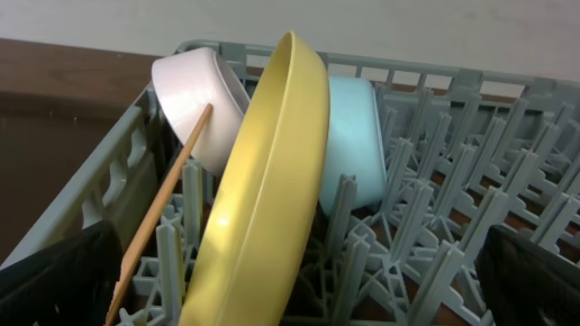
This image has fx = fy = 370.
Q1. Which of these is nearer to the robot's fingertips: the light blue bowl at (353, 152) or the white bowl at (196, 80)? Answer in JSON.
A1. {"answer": "light blue bowl"}

